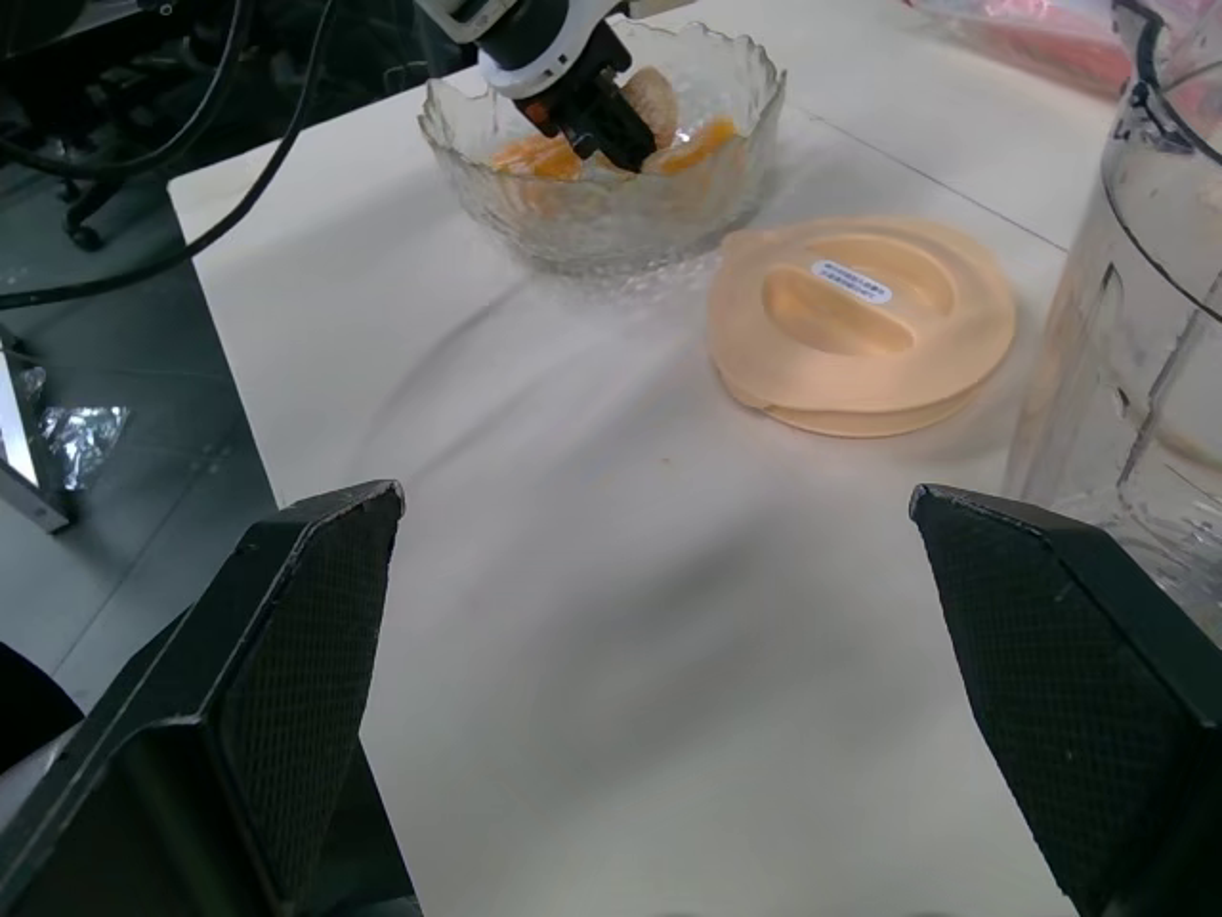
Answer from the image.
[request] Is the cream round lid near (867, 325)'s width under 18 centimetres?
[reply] yes
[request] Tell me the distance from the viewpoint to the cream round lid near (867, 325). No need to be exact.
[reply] The distance from the camera to the cream round lid near (867, 325) comes out to 32 centimetres.
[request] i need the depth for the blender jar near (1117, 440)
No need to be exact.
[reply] The camera sees the blender jar near (1117, 440) at a depth of 15 centimetres.
